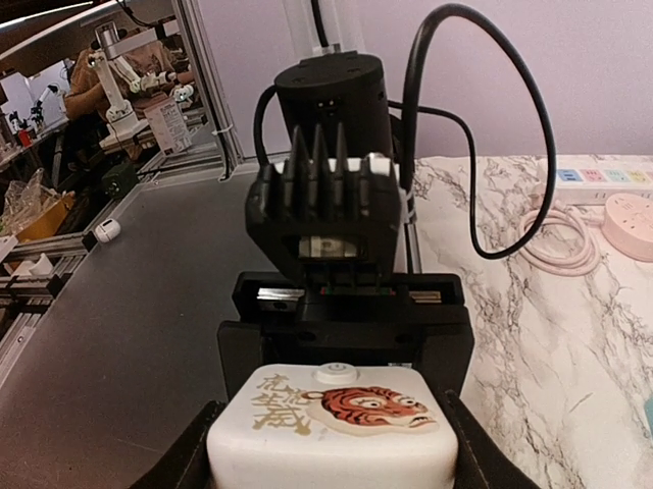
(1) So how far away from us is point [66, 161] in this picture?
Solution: 289.7 cm
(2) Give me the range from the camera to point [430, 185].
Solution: 47.2 cm
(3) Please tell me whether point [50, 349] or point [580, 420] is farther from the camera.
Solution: Point [50, 349]
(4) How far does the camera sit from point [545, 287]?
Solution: 29.7 cm
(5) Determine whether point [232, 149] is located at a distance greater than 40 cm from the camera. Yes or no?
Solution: Yes
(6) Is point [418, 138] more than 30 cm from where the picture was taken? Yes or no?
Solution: Yes
